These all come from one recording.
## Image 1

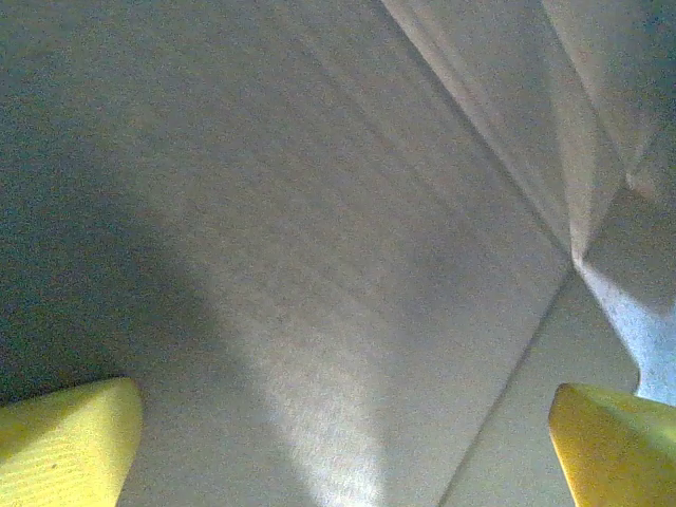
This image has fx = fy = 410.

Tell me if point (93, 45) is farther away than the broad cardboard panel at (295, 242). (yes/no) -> No.
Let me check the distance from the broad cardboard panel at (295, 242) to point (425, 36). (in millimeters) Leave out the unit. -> 71
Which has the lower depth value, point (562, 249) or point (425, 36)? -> point (425, 36)
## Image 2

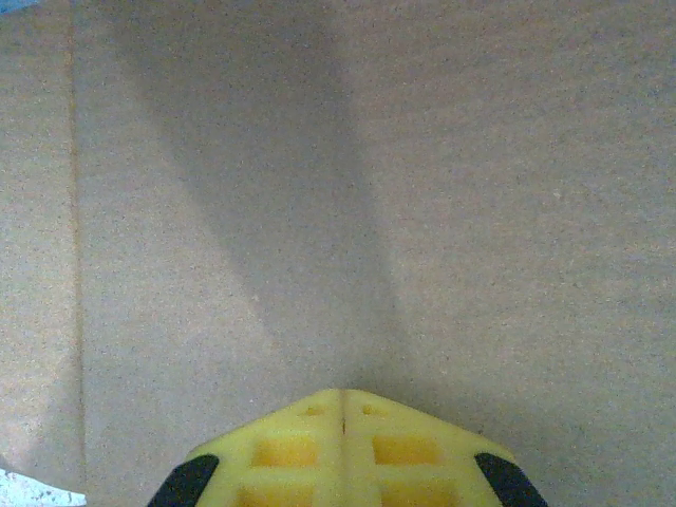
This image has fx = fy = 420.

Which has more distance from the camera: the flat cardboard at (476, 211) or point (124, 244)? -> point (124, 244)
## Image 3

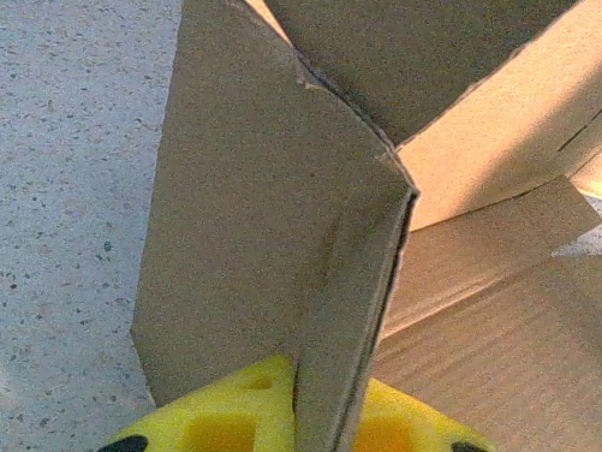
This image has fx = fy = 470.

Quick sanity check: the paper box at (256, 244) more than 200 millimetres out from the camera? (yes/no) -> No.
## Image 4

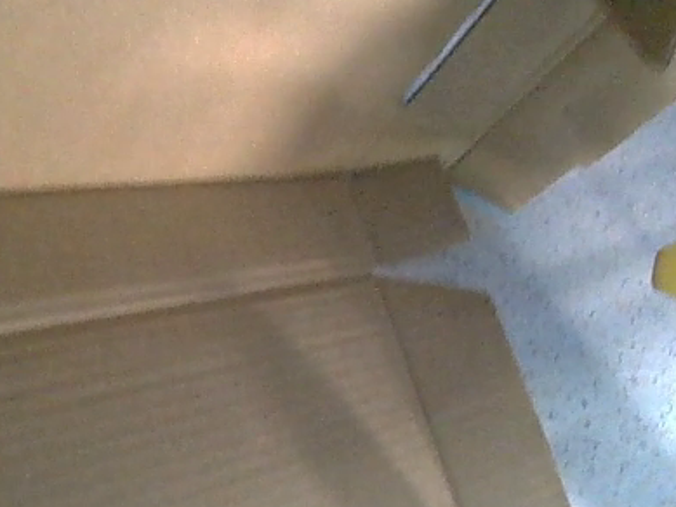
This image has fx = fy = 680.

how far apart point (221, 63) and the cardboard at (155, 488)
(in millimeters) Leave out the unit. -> 139
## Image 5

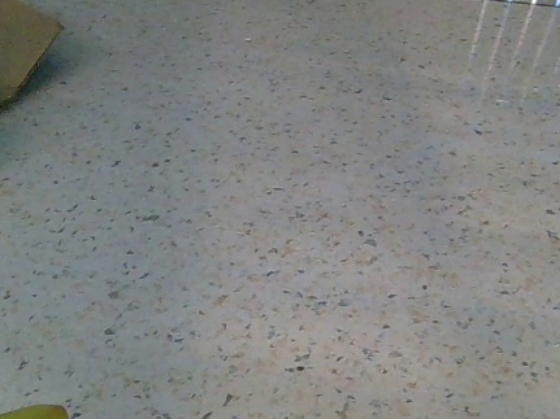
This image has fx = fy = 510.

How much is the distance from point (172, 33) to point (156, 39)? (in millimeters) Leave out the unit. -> 14
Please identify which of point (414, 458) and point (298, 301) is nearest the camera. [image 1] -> point (298, 301)
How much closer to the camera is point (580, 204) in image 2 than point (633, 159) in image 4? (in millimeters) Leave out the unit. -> 406
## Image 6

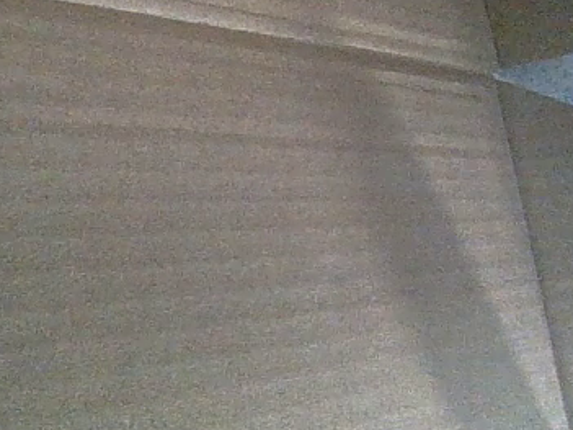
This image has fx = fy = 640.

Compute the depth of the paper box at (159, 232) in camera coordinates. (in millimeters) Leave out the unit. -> 129
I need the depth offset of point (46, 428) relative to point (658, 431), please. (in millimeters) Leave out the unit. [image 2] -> 54
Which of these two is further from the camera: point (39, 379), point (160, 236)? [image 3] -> point (39, 379)
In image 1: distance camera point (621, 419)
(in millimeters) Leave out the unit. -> 71
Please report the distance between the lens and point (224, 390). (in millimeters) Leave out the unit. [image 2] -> 109
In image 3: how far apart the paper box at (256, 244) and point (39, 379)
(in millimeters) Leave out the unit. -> 134
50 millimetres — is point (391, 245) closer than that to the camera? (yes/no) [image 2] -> No.
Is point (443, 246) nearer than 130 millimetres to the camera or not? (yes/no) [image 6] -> No.
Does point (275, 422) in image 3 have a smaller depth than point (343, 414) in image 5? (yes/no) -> Yes.
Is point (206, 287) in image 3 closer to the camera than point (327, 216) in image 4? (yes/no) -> Yes.
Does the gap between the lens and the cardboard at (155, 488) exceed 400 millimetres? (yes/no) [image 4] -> No.
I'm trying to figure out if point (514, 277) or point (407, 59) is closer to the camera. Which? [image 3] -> point (407, 59)
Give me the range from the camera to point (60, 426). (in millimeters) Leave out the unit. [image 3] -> 168
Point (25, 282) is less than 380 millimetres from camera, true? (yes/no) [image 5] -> Yes.
